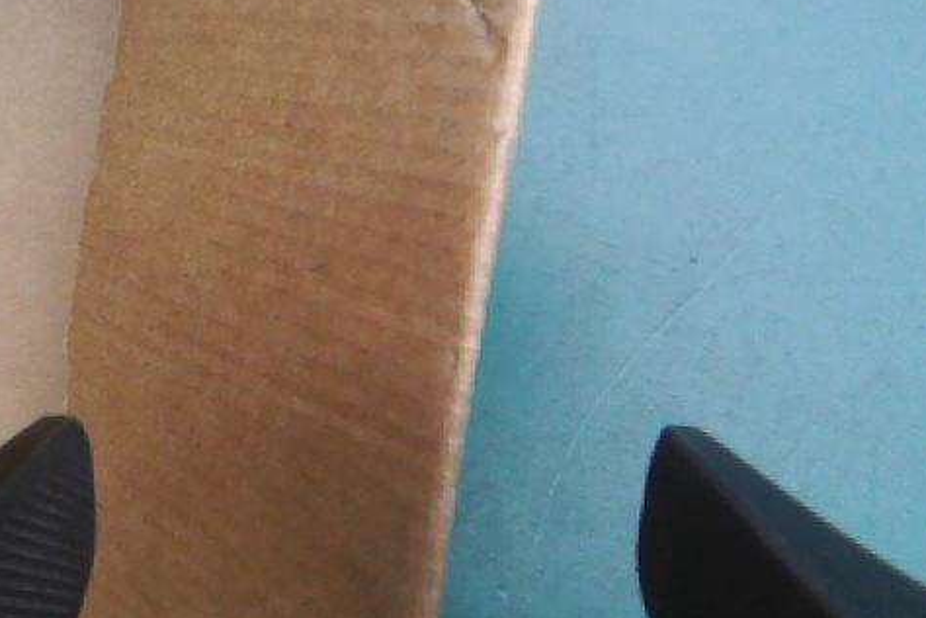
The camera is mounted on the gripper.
Query: Forward gap along the tool axis between gripper tips and the bare teal-green cover at (751, 106)?
Result: 12.6 cm
Query: Should the gripper go up or down in the onboard camera view so it's aimed squarely at the bare teal-green cover at (751, 106)?
Result: up
Query: Lateral offset direction of the bare teal-green cover at (751, 106) relative to the TCP: left or right?
Result: right
